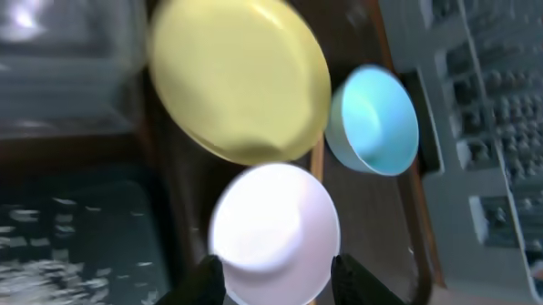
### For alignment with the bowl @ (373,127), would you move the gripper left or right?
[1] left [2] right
[2] right

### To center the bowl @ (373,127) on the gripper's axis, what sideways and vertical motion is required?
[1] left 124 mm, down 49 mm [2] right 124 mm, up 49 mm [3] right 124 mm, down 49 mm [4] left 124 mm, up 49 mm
[3] right 124 mm, down 49 mm

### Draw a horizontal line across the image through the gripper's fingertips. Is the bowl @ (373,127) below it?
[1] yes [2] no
[2] no

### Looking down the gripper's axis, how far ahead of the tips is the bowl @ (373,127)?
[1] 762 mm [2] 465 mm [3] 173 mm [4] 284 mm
[4] 284 mm

